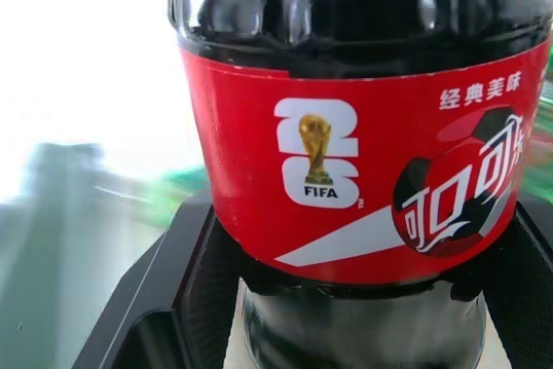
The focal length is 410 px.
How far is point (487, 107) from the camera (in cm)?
5.5
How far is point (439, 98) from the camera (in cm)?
5.3
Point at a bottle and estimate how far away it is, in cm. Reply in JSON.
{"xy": [380, 227], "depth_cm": 5.6}
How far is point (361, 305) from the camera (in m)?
0.065
